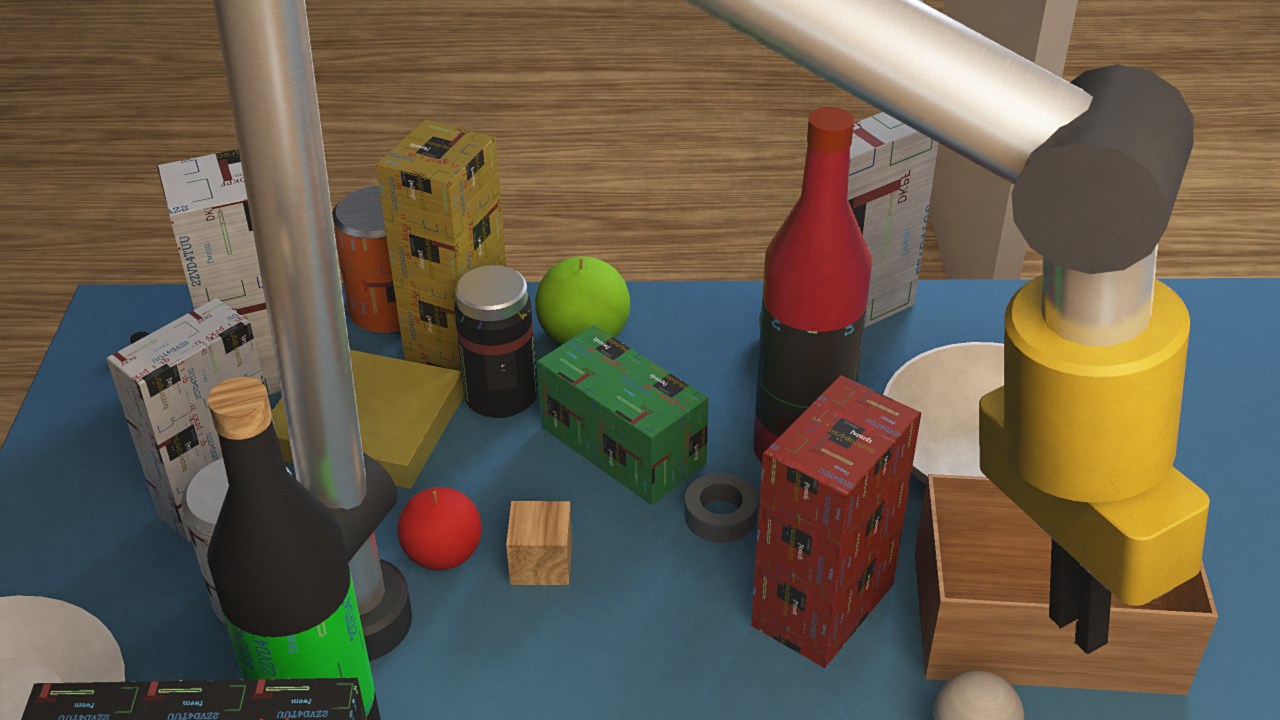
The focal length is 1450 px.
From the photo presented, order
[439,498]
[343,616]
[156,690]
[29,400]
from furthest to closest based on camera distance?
[29,400] > [439,498] > [343,616] > [156,690]

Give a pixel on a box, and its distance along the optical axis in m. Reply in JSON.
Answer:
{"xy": [438, 230], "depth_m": 1.117}

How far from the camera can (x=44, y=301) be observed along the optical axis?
249.6 cm

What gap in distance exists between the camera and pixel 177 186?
1.094 meters

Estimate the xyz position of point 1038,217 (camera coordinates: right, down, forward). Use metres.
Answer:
(0.148, -0.053, 0.538)

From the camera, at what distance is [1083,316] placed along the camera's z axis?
0.570 meters

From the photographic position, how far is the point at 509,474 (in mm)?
1132

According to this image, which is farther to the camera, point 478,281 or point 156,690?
point 478,281

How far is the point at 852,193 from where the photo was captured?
1.150 m

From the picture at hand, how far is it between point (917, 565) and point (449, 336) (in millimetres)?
418

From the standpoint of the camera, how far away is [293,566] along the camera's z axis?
80.1 centimetres

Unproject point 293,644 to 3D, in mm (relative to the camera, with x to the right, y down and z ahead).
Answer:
(-198, 163, 831)

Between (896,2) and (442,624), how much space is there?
0.621m

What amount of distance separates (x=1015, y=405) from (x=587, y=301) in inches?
24.45

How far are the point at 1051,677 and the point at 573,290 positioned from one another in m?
0.482

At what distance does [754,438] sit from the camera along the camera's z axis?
3.752 ft

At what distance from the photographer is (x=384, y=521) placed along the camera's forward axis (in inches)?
43.11

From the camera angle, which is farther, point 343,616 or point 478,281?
point 478,281
